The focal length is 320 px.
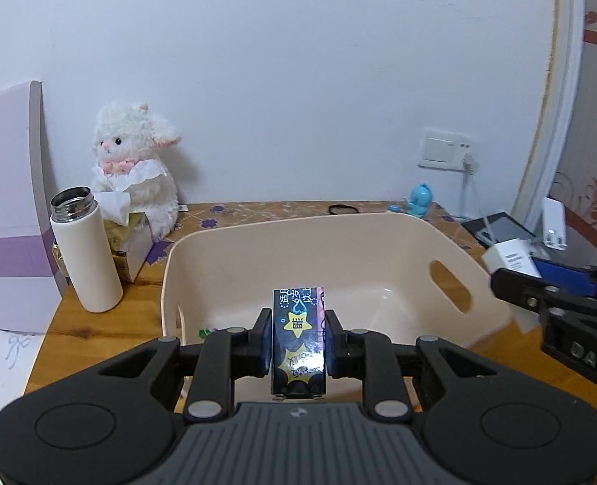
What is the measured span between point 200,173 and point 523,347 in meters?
0.626

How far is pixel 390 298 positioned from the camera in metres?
0.418

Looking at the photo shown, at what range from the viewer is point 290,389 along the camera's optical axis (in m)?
0.115

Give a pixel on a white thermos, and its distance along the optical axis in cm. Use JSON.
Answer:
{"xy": [85, 256], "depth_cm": 30.9}

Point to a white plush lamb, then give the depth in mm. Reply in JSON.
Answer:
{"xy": [136, 175], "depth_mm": 430}

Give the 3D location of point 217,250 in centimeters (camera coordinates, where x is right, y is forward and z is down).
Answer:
(-8.5, 33.0, 0.8)

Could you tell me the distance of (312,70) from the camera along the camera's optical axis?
51.6 centimetres

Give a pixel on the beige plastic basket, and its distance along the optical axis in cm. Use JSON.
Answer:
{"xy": [384, 235], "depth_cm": 39.1}

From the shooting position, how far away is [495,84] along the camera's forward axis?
0.576 meters

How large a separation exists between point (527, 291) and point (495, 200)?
78.5cm

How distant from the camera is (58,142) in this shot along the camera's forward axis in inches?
18.71

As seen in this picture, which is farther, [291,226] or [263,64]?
[263,64]

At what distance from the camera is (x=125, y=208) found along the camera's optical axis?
1.319 feet

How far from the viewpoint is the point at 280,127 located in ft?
1.862

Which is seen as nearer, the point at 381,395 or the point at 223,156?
the point at 381,395

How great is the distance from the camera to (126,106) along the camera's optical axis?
0.413 meters

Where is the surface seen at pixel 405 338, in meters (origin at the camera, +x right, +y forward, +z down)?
(0.132, 0.363, 0.118)

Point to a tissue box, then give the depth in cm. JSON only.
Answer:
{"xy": [128, 235], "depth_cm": 40.3}

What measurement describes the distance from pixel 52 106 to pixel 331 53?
0.545 metres

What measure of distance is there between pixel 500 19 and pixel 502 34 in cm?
3.7

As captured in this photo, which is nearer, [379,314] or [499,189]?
[379,314]

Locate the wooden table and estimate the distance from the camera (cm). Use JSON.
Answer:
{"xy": [98, 324], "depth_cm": 33.7}
